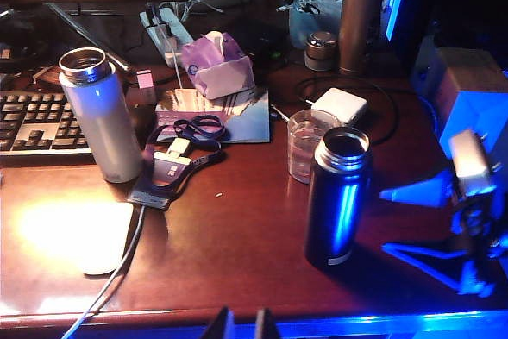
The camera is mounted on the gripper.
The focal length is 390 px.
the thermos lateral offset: Right: 63mm.
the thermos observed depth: 409mm.
